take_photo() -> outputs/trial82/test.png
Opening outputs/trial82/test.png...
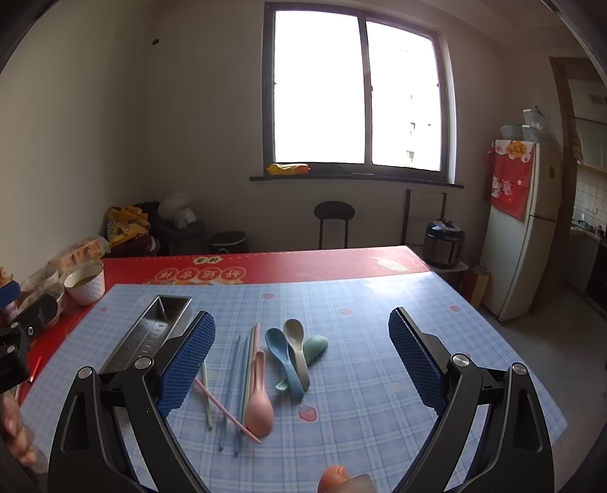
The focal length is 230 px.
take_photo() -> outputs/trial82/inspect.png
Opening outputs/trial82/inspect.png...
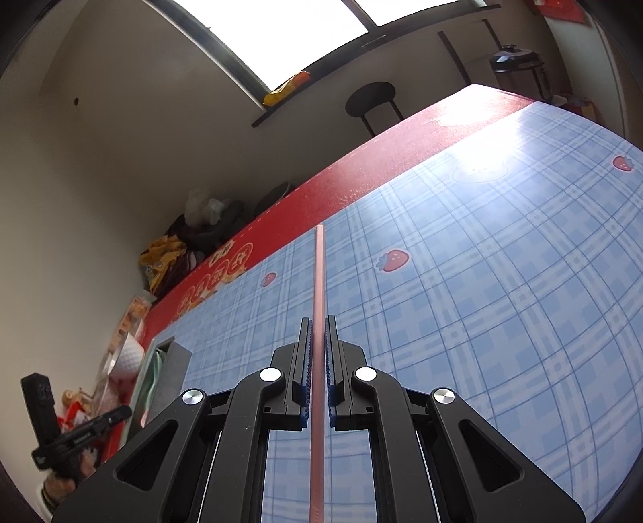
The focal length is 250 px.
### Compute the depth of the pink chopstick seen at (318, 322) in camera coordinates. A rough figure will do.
Around 0.12 meters

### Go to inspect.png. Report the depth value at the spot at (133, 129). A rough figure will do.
Around 0.95 meters

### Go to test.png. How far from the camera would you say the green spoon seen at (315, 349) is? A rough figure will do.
Around 0.36 meters

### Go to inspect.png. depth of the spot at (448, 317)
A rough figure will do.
Around 0.14 meters

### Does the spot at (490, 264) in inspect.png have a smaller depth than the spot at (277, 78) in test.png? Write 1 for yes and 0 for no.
1

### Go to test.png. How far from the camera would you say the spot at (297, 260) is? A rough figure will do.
Around 0.72 meters

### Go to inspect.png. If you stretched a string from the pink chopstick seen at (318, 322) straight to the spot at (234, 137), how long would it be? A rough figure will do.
Around 1.21 meters

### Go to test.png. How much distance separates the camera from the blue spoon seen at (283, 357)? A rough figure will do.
Around 0.35 meters

